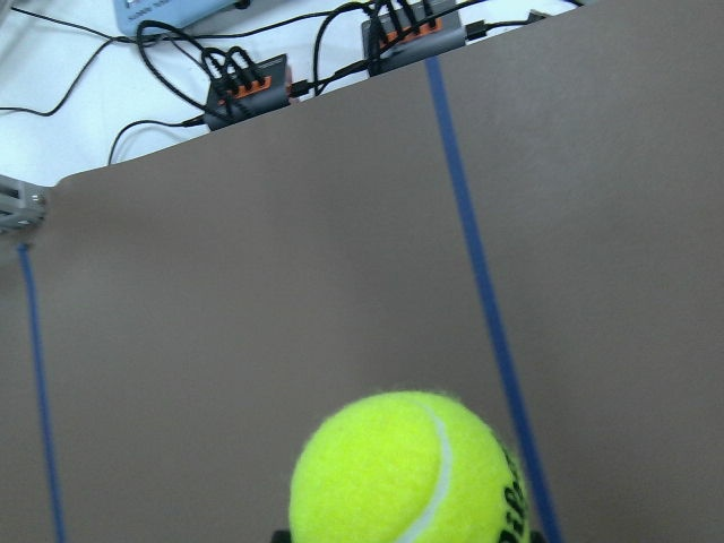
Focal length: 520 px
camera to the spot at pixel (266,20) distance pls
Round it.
roughly 54 cm
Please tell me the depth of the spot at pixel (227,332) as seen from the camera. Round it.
roughly 41 cm
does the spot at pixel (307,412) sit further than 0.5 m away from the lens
nope
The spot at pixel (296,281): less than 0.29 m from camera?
nope
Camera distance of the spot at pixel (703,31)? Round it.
roughly 33 cm
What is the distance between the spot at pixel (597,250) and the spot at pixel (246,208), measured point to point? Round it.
roughly 26 cm
